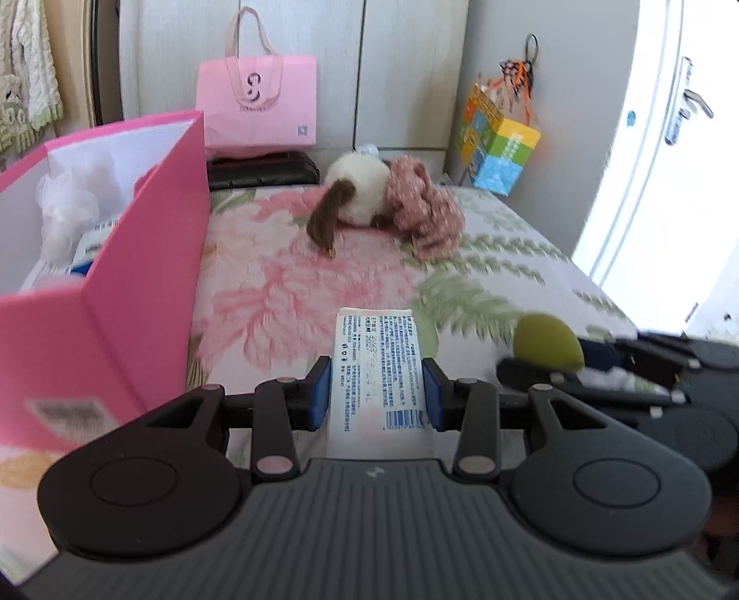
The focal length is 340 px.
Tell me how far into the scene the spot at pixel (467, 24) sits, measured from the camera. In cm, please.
88 centimeters.
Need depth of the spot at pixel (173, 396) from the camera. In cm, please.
15 centimeters.
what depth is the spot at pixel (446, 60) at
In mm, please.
921 millimeters.
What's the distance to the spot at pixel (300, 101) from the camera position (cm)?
77 centimeters.
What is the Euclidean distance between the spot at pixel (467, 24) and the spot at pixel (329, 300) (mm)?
1146 millimeters.
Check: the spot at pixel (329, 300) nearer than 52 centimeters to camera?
Yes.
